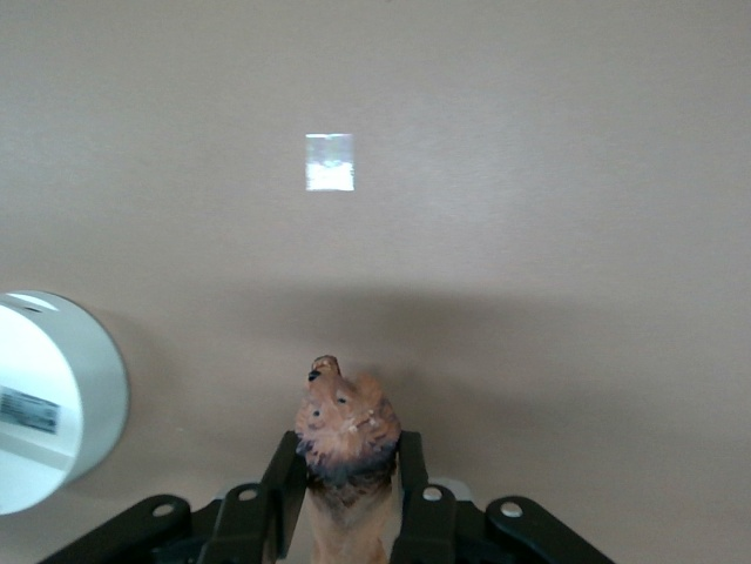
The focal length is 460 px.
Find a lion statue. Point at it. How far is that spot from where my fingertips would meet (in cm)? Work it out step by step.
Where the fingertips would meet: pixel (350, 459), depth ≈ 16.4 cm
Lion statue: pixel (343, 416), depth ≈ 13.9 cm
Forward = object depth - fingertip depth = 13.9 - 16.4 = -2.5 cm
Right of the fingertips ≈ -0.1 cm
Down from the fingertips ≈ -2.3 cm
Total distance = √(forward² + right² + down²) = √((-2.5)² + (-0.1)² + (-2.3)²) = 3.4 cm
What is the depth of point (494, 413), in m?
0.25
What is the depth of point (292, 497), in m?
0.14
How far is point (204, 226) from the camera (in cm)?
25.3
